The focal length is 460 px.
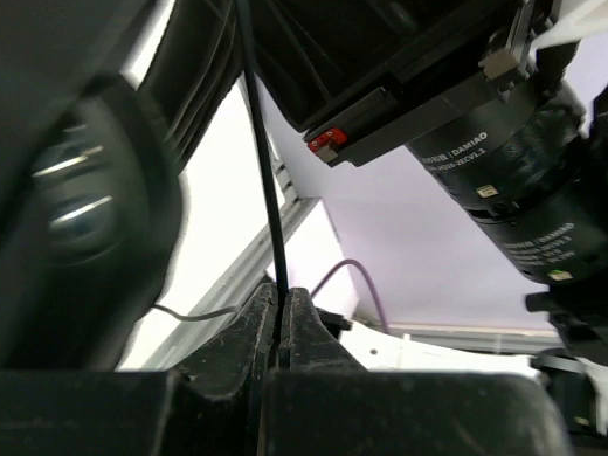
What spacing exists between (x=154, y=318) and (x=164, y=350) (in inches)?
1.41

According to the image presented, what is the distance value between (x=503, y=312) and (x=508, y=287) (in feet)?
0.197

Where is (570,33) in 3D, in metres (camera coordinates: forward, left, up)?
(0.135, -0.077, 0.057)

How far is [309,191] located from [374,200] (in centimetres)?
10.8

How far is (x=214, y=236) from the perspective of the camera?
548 mm

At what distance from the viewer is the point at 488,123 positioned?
6.52 inches

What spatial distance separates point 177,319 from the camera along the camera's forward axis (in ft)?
1.602

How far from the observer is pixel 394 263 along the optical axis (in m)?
0.786

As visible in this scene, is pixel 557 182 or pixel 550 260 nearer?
pixel 557 182

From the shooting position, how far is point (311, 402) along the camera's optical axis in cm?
3.3

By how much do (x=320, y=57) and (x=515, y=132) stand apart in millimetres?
76

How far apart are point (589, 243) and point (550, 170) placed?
0.043 m

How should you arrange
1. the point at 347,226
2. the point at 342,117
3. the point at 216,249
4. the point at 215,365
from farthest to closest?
the point at 347,226 > the point at 216,249 > the point at 342,117 > the point at 215,365

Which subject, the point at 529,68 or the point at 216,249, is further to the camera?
the point at 216,249

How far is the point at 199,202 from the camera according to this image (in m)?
0.531

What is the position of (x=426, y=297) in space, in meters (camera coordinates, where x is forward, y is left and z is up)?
(0.803, -0.214, -0.122)

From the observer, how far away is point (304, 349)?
90mm

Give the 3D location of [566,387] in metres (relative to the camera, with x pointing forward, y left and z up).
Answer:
(0.392, -0.228, -0.139)

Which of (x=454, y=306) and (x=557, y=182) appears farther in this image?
(x=454, y=306)

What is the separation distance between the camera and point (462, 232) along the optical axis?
2.272ft

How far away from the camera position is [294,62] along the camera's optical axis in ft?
0.570

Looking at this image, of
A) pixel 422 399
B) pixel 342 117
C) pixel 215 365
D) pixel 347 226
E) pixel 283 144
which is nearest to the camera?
pixel 422 399

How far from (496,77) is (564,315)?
14.5cm
